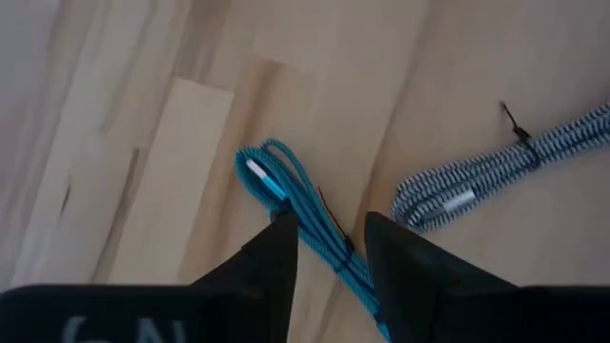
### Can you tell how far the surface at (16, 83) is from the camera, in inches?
Its depth is about 8.4in.

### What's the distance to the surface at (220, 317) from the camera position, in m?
It's roughly 0.035m from the lens.

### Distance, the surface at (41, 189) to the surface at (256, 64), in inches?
I'd say 6.8in.

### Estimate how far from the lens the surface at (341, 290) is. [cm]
I'd say 18.2cm.

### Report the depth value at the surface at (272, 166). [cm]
Roughly 17.9cm.

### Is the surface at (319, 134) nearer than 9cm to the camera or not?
no

